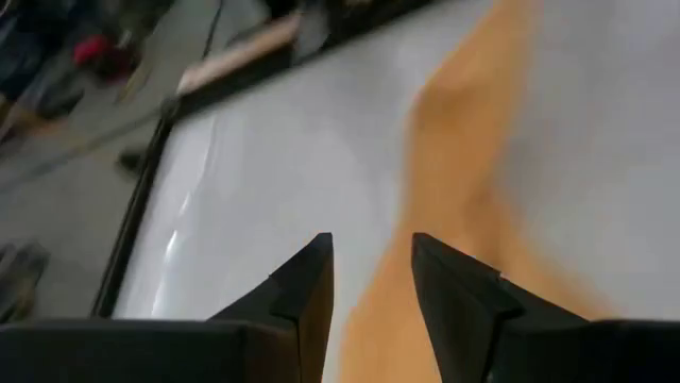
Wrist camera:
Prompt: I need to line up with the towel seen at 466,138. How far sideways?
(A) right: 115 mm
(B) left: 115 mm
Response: (A)

